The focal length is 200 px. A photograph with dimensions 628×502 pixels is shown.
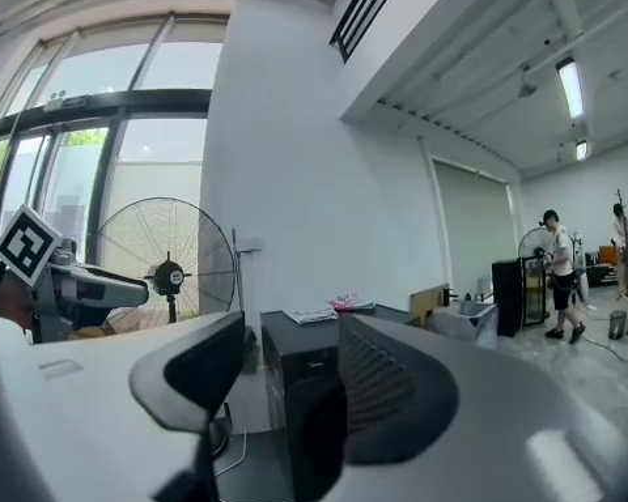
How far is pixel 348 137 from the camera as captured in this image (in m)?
1.607

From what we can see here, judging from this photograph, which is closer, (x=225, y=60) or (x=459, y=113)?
(x=225, y=60)

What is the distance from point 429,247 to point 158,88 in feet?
10.398

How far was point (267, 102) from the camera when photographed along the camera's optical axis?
4.387 feet

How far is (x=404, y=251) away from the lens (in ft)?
5.752

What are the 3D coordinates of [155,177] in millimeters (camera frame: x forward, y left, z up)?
(1247, 1309, 574)

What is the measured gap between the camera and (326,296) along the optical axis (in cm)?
144.8

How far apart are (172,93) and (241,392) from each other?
8.139 ft

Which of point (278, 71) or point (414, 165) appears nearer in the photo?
point (278, 71)

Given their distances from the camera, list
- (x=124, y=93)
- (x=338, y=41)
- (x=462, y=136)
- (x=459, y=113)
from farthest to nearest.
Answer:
(x=462, y=136), (x=459, y=113), (x=338, y=41), (x=124, y=93)

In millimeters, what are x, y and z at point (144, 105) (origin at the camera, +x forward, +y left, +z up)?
(1093, 1523, 1276)

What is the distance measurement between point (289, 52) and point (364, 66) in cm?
95.1

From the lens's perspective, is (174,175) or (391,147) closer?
(174,175)

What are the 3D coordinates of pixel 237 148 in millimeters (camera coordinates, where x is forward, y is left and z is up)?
(1243, 553, 742)

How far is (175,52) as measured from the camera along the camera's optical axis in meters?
1.210

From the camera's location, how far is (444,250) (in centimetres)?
194.4

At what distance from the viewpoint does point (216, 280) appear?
3.828ft

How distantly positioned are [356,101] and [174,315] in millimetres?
2016

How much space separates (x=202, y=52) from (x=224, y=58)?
23.87 inches

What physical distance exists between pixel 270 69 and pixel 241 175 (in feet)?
3.865

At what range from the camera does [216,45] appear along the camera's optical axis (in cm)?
137.8

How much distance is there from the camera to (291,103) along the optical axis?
1.416 m

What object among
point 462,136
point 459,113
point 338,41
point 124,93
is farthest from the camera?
point 462,136
